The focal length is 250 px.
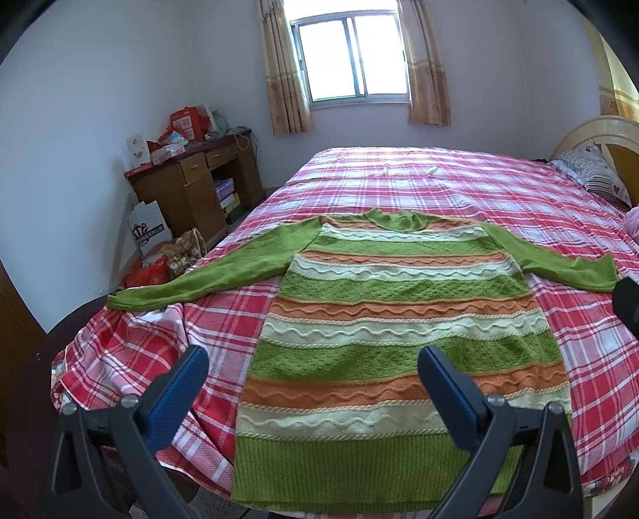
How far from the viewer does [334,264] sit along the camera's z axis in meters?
0.402

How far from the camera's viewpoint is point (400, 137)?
2.003m

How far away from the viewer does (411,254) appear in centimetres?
41.2

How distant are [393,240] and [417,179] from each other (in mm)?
438

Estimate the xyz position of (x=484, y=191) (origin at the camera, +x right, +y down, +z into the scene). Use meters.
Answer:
(0.526, -0.225, 0.658)

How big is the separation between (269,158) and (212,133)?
0.619 m

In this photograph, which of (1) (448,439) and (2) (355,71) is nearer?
(1) (448,439)

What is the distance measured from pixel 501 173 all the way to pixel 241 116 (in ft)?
7.439

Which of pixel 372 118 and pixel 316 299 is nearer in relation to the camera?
pixel 316 299

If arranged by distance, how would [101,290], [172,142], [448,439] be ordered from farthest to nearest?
[172,142] → [101,290] → [448,439]

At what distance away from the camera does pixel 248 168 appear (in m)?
2.196

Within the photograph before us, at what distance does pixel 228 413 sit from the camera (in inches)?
8.83

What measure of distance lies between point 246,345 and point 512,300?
37.8 centimetres

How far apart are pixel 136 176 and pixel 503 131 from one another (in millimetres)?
3093

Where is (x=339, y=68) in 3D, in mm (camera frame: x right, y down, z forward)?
(203, -1770, 1820)

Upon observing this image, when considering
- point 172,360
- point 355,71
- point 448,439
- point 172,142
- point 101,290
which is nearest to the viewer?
point 448,439

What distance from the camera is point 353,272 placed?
0.382 m

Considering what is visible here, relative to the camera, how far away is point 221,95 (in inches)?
79.14

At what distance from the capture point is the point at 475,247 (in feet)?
1.333

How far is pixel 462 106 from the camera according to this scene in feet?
5.446

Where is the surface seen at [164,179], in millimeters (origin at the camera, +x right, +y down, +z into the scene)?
(-1031, -555, 1402)

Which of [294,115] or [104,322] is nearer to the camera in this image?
[104,322]

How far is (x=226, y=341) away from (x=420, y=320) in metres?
0.250
